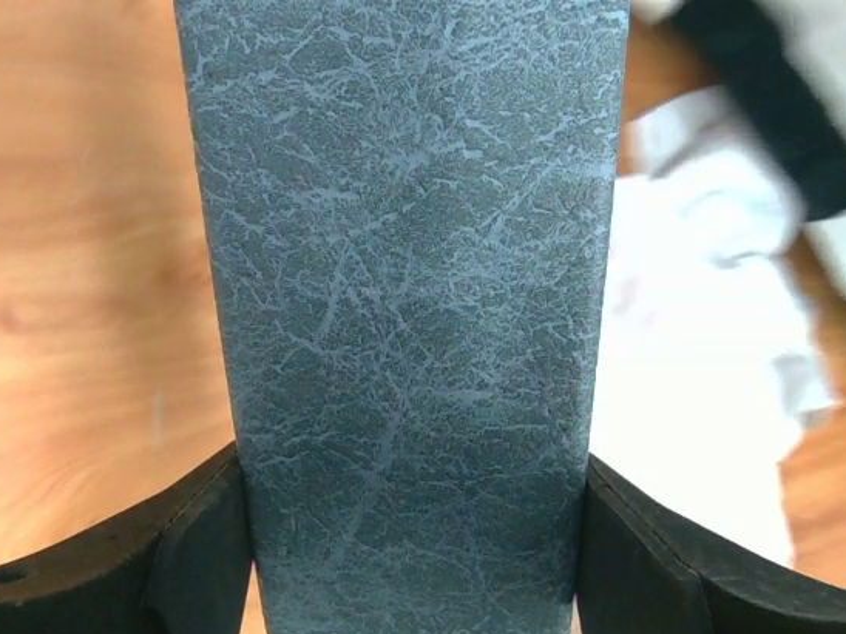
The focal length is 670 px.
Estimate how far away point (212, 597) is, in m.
0.10
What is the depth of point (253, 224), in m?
0.10
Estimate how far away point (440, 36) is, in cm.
9.0
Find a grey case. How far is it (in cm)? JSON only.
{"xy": [408, 122], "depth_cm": 9.5}
